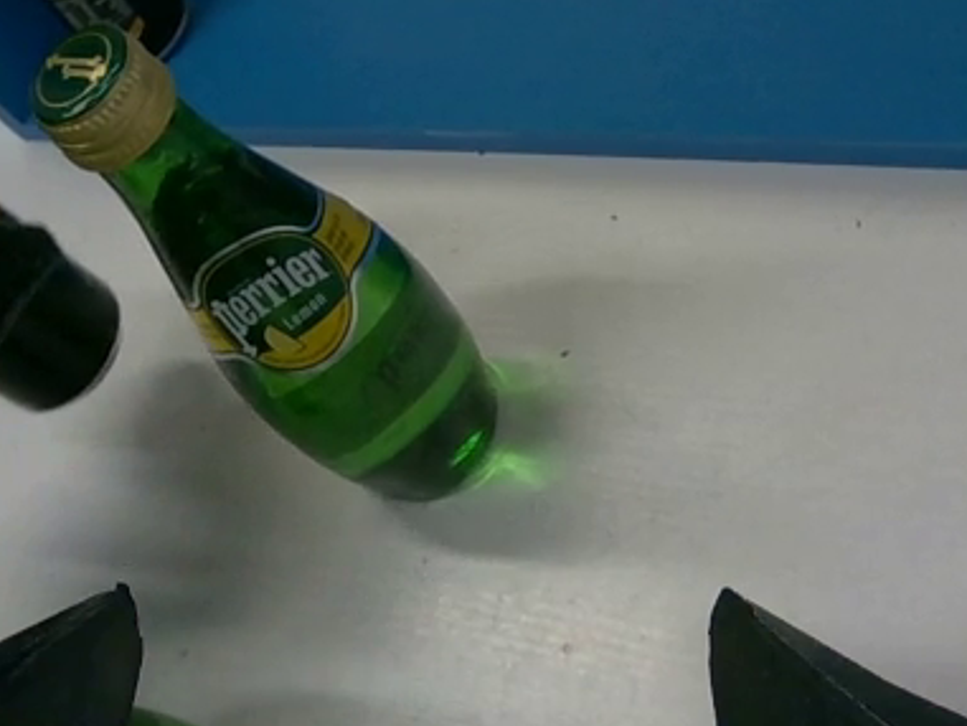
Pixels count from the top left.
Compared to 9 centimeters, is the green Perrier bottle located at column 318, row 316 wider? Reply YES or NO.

NO.

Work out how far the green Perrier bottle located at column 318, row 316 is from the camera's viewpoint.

Around 0.257 meters.

